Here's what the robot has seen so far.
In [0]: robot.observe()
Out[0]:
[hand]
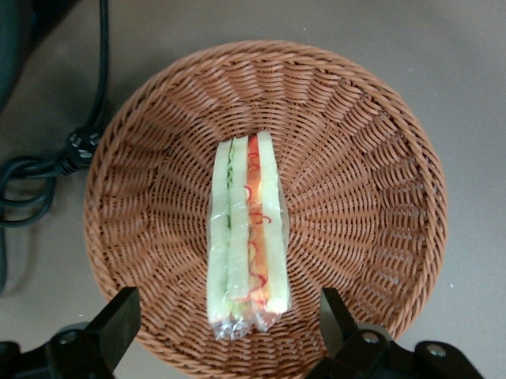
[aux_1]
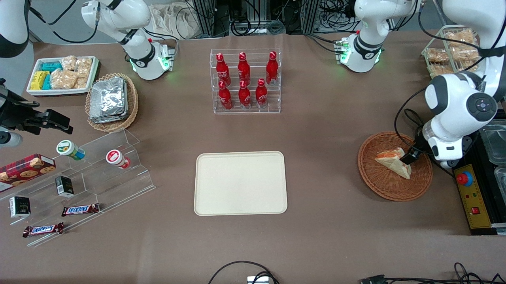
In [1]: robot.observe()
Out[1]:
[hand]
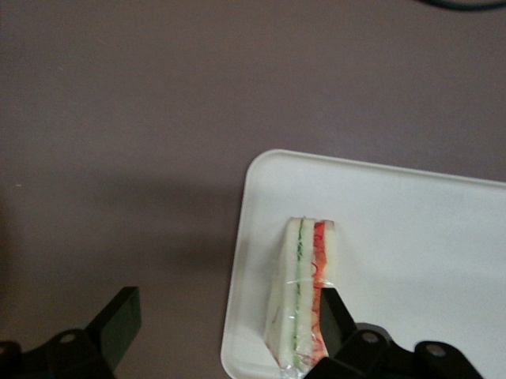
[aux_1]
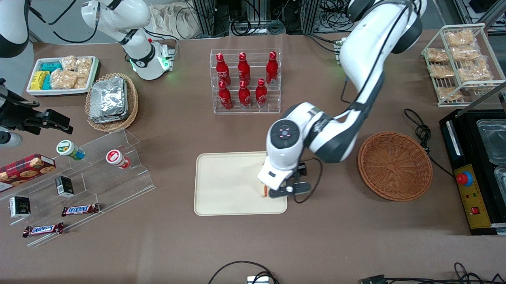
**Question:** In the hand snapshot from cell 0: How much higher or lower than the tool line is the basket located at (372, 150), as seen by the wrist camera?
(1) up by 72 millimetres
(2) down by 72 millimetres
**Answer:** (1)

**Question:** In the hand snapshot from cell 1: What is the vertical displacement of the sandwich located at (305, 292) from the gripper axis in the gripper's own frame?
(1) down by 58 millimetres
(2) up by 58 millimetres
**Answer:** (1)

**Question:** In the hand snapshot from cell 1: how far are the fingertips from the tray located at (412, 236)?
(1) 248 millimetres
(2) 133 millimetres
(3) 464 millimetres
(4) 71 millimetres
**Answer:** (1)

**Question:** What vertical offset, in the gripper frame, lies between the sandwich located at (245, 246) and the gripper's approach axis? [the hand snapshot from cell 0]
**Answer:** Up by 13 millimetres.

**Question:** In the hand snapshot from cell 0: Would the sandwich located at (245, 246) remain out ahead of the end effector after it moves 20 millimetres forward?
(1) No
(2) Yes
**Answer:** (2)

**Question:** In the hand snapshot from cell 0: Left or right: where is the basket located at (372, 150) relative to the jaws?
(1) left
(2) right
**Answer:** (2)

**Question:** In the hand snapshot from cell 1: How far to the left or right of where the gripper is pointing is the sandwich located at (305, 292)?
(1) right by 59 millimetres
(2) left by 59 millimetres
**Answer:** (1)

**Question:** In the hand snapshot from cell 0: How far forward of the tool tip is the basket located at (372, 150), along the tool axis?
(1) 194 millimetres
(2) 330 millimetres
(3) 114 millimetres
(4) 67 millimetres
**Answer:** (3)

